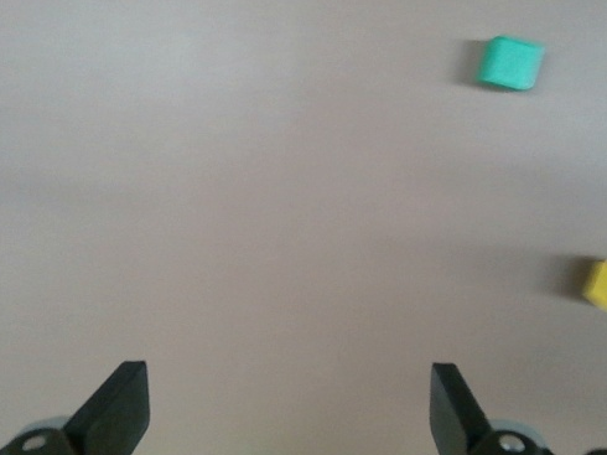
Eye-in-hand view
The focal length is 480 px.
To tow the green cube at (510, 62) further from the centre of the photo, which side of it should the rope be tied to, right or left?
right
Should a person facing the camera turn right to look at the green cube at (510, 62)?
no
